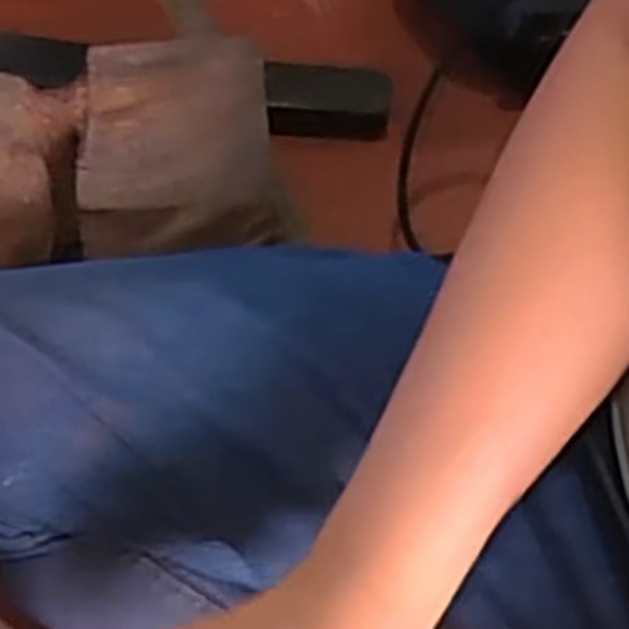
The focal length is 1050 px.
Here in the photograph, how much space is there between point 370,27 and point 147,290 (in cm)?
29.7

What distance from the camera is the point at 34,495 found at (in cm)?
42.4

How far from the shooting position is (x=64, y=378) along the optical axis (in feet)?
1.396

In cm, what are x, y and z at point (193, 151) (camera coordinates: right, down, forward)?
(-6.3, -8.4, 53.7)

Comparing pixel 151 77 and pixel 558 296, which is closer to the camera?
pixel 558 296

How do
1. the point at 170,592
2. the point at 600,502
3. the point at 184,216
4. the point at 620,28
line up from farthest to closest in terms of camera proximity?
1. the point at 184,216
2. the point at 170,592
3. the point at 600,502
4. the point at 620,28

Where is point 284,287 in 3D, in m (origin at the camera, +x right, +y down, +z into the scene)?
(-0.013, -0.012, 0.453)

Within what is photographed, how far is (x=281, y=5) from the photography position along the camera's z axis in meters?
0.692

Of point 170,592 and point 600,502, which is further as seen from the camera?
point 170,592

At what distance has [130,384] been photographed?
1.389 ft

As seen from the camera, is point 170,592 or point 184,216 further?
point 184,216

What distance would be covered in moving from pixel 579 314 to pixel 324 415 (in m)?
0.126

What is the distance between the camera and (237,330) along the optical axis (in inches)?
17.17

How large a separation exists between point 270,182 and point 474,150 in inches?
6.90

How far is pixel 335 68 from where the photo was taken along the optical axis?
0.644 metres

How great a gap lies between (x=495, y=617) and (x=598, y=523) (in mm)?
54

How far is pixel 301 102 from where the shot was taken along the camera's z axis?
0.630 metres

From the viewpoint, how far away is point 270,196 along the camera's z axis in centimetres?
53.6

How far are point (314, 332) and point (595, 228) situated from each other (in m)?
0.141

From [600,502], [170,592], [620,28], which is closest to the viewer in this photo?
[620,28]

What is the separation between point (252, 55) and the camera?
0.563m

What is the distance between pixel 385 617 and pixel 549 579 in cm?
9.2

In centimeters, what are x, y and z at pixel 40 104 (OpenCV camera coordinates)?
(-14.6, -11.2, 54.6)
